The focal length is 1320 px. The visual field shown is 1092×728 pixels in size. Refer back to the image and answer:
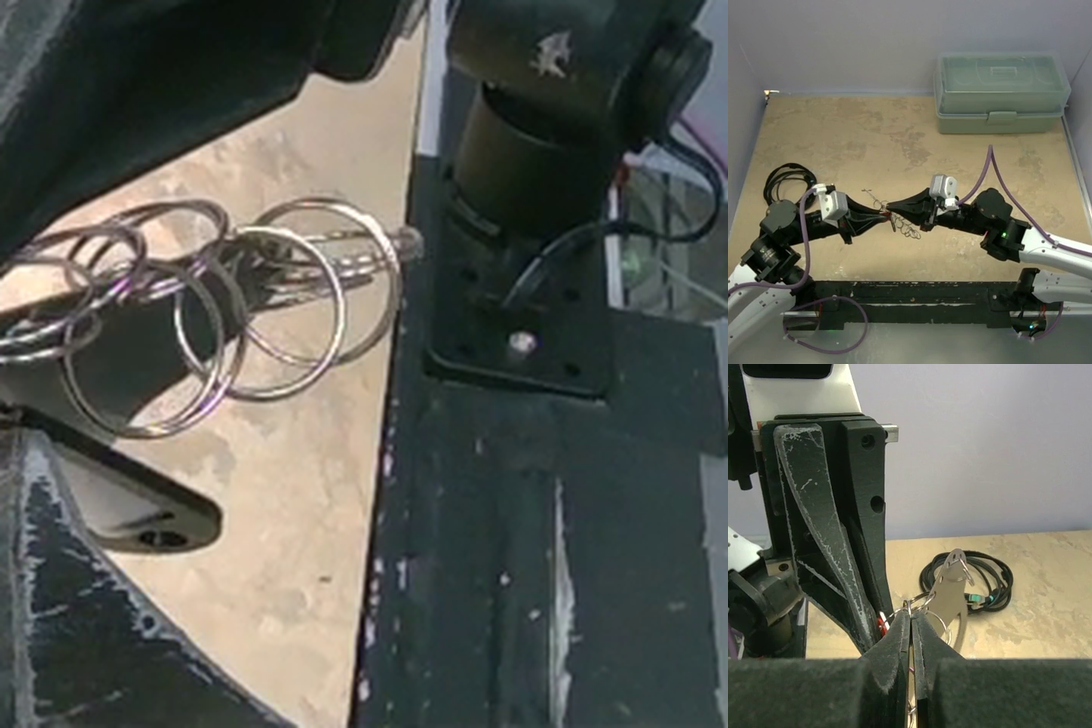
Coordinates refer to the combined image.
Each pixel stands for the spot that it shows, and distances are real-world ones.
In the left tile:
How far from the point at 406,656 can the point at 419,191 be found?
0.223 m

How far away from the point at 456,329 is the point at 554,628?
12.5cm

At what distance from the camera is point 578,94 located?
48.7 centimetres

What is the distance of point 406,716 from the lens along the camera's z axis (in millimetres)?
439

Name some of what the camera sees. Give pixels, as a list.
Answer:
- keyring (222, 290)

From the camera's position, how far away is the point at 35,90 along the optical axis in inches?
4.90

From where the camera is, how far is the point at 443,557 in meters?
0.481

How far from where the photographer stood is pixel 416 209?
589mm

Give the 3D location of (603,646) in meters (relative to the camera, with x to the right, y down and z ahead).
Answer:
(0.073, 0.090, 0.468)

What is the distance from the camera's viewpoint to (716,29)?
0.711 meters

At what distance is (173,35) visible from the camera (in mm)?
162

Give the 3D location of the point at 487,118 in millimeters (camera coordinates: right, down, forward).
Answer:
(45, -96, 531)

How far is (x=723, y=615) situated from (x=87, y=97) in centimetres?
39.0

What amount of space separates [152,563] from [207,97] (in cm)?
31.2

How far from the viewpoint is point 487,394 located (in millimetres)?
531
